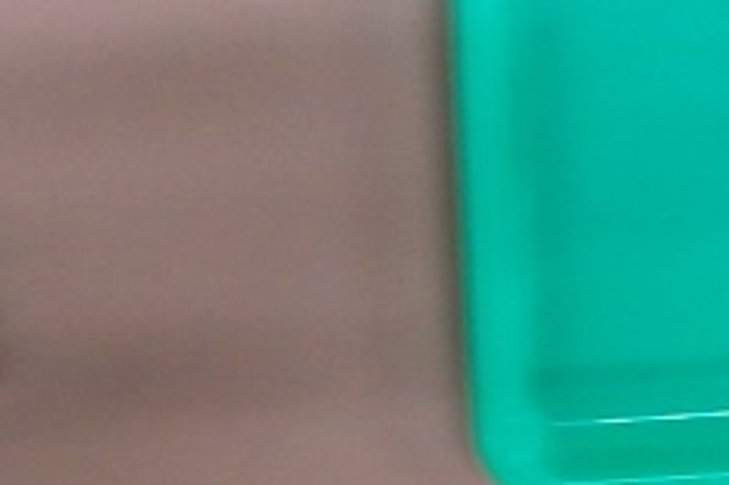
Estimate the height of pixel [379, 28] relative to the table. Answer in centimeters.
0.0
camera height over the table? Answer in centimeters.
44.2
